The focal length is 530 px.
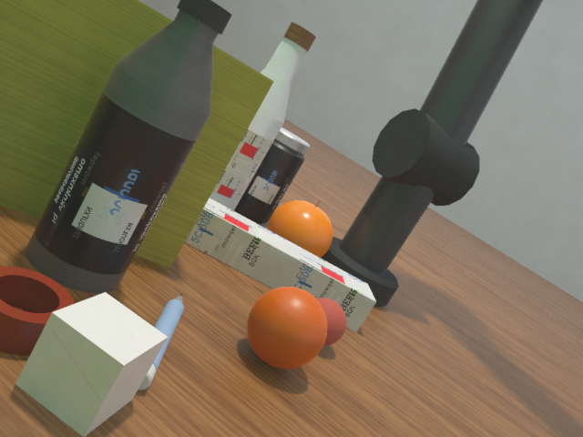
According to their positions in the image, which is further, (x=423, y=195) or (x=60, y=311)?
(x=423, y=195)

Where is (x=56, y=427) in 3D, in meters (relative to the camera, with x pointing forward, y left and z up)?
(0.226, 0.100, -0.089)

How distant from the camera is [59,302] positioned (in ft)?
0.90

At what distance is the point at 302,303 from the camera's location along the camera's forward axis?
359mm

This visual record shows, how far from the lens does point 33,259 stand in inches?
12.88

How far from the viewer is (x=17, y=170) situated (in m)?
0.37

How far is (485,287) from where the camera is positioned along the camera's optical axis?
1.35 metres

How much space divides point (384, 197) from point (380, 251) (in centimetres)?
6.6

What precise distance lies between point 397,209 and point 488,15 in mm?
243

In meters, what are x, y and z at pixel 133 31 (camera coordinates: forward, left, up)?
(0.357, 0.106, 0.126)

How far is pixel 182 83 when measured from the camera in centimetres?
30.5

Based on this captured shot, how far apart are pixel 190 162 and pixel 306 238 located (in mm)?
218

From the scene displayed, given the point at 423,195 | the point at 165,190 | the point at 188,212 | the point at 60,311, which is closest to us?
the point at 60,311

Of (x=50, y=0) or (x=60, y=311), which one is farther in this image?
(x=50, y=0)

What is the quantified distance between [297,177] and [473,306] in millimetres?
515

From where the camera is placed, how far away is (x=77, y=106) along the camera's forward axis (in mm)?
365

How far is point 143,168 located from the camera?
1.024 ft

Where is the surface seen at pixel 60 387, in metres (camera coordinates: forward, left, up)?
(0.229, 0.099, -0.073)

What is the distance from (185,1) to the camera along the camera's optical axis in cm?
30.6

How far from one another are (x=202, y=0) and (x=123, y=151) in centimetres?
9.7

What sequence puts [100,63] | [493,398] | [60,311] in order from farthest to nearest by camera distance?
[493,398] → [100,63] → [60,311]

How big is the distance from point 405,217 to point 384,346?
0.17 m

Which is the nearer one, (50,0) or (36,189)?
(50,0)
